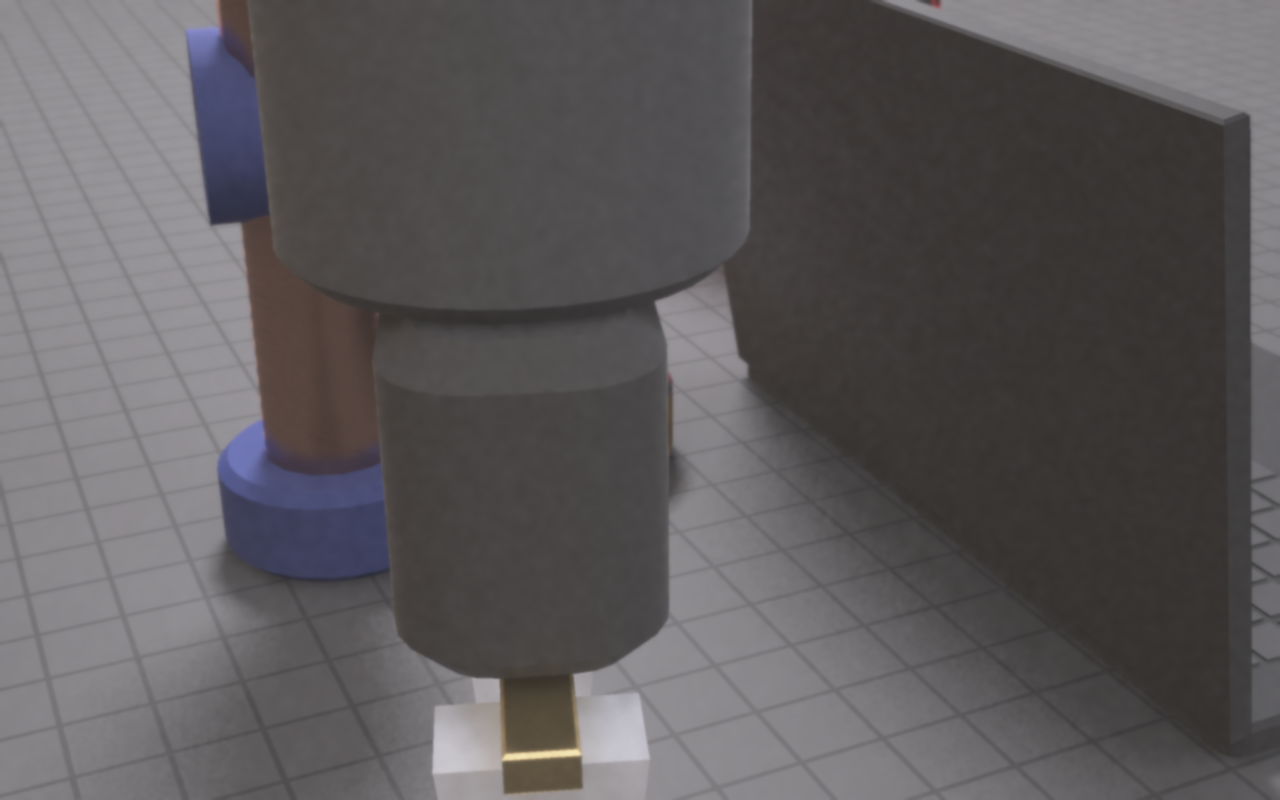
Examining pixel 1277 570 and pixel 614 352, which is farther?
pixel 1277 570

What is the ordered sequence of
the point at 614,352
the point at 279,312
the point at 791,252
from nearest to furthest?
the point at 614,352
the point at 279,312
the point at 791,252

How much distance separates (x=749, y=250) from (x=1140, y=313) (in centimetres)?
25.7

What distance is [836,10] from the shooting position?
0.549m

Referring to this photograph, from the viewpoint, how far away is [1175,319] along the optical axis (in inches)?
17.28

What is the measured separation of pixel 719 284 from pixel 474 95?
2.178 feet

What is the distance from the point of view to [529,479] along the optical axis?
0.202 m

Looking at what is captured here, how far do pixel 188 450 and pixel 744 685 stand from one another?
0.274m

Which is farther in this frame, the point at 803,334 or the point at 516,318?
the point at 803,334

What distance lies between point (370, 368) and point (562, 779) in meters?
0.387

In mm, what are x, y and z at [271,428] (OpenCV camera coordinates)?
(-129, 10, 587)

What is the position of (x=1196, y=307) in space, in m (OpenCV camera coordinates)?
(0.142, -0.024, 0.429)

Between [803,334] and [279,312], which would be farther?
[803,334]

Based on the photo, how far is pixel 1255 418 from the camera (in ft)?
2.222

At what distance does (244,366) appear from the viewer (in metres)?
0.760

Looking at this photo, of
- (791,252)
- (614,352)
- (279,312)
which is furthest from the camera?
(791,252)

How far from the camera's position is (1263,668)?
1.692 feet

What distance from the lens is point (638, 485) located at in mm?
207

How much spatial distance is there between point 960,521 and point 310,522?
0.228 m

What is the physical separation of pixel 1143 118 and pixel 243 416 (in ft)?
1.380

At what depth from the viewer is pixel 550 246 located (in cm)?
19.8

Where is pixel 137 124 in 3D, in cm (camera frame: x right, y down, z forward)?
(-33.8, -18.5, 113.0)

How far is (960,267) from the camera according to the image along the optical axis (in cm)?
53.4
